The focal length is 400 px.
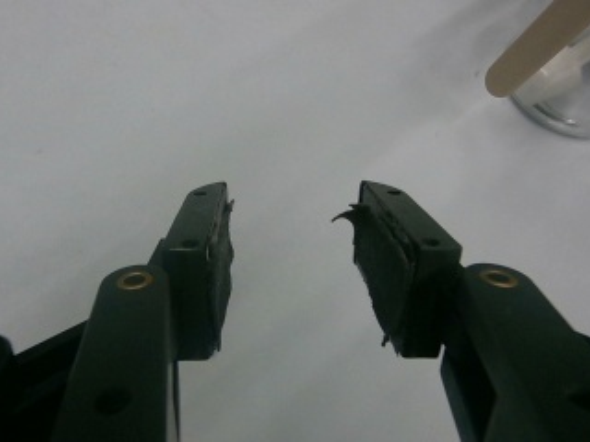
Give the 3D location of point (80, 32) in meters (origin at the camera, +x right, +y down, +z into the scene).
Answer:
(-0.113, -0.099, 0.201)

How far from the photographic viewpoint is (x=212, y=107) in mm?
200

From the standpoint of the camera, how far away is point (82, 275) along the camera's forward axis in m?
0.158

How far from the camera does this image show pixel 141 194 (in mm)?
176

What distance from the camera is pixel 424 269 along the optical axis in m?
0.078

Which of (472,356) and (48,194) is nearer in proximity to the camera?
(472,356)

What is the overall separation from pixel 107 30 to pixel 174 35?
0.035m

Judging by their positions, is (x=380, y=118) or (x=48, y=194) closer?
(x=48, y=194)

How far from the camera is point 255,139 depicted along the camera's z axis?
198mm

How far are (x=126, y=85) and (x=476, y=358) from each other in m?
0.194

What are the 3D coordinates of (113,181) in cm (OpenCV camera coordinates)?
(-8.2, -1.8, 17.5)

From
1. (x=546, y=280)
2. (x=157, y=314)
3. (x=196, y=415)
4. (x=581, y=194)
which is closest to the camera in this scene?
(x=157, y=314)

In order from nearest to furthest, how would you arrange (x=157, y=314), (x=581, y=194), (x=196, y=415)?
(x=157, y=314) → (x=196, y=415) → (x=581, y=194)

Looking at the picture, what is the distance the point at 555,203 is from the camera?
0.722 ft

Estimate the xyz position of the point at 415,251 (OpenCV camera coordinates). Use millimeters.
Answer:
(23, 6, 79)

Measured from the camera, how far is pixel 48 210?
16.4 centimetres

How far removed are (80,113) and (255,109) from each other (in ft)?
0.279

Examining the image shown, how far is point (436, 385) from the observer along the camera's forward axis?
0.171 meters

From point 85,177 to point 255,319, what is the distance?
0.324 ft

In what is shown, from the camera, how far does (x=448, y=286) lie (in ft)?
0.260

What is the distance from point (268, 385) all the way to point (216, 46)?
0.566 feet

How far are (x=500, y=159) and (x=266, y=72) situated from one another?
0.443 ft

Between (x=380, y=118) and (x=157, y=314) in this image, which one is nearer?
(x=157, y=314)
